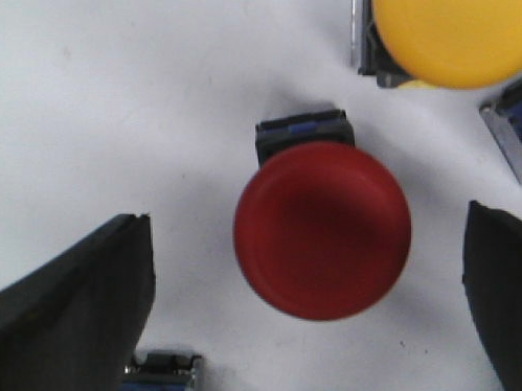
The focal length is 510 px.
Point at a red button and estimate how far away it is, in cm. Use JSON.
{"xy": [323, 219], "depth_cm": 10.8}
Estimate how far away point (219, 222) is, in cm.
18.4
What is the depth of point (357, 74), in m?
0.18
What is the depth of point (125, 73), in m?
0.18
